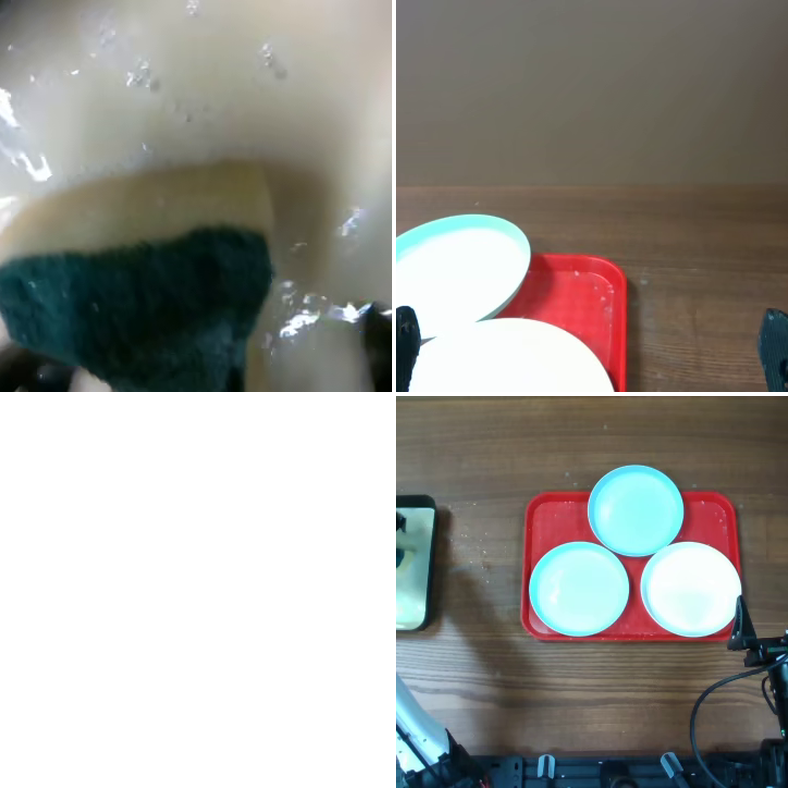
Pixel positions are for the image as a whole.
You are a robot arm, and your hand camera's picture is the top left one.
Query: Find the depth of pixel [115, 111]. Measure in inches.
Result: 2.8 in.
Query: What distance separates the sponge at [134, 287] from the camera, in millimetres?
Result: 75 mm.
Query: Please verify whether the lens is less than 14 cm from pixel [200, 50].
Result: Yes.
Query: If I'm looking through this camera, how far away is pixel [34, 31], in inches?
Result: 2.6 in.
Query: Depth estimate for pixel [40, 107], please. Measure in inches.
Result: 2.8 in.
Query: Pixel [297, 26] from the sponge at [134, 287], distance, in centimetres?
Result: 6.2 cm.
